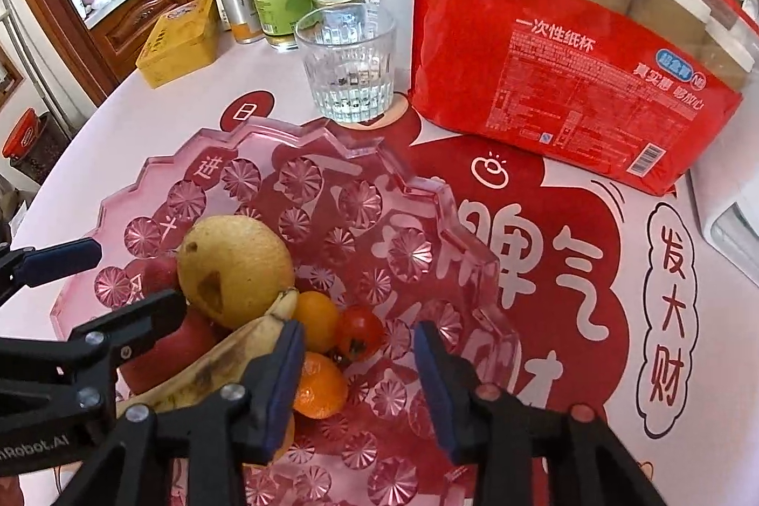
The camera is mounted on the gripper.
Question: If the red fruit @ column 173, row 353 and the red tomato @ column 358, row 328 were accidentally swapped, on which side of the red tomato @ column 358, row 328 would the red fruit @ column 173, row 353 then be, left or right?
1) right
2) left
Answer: 1)

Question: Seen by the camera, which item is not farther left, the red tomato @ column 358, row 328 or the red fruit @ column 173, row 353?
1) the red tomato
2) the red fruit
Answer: 1)

